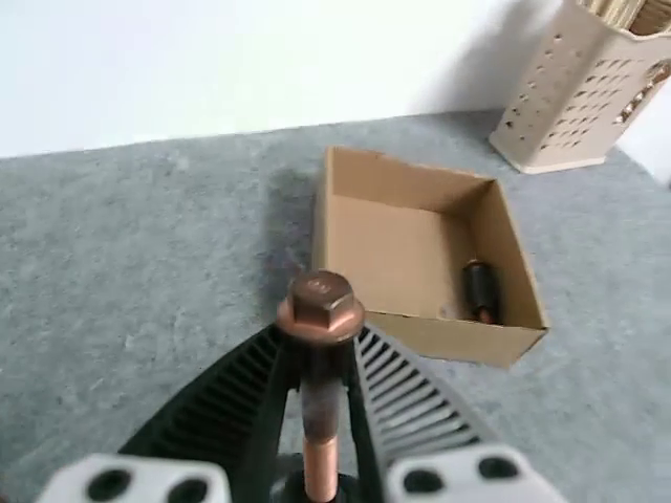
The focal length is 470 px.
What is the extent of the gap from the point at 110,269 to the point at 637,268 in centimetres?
45.7

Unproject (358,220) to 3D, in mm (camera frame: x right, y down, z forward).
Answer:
(19, -26, 403)

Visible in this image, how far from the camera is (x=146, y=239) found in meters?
0.344

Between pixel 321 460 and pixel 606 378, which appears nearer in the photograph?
pixel 321 460

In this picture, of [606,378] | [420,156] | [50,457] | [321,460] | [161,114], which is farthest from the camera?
[420,156]

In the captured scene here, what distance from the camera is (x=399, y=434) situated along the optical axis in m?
0.081

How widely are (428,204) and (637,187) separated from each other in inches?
11.48

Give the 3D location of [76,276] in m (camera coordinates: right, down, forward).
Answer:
(-0.172, 0.016, 0.314)

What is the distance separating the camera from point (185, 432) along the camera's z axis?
89 millimetres

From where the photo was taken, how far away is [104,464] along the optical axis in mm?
73

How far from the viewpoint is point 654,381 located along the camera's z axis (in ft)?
1.189

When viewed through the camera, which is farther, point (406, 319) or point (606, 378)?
point (606, 378)

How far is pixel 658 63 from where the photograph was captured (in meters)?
0.452

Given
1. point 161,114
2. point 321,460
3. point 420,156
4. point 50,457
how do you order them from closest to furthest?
point 321,460 < point 50,457 < point 161,114 < point 420,156

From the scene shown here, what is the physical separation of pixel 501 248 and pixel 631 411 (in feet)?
0.481

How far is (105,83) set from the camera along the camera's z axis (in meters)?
0.359

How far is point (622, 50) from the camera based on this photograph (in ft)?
1.359

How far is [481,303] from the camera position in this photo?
0.357m

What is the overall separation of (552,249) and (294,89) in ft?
0.925

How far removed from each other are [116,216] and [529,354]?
0.324 meters

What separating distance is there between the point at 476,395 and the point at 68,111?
1.196 feet

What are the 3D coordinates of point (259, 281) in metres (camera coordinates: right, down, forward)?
(-0.056, 0.022, 0.343)

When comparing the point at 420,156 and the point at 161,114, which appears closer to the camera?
the point at 161,114
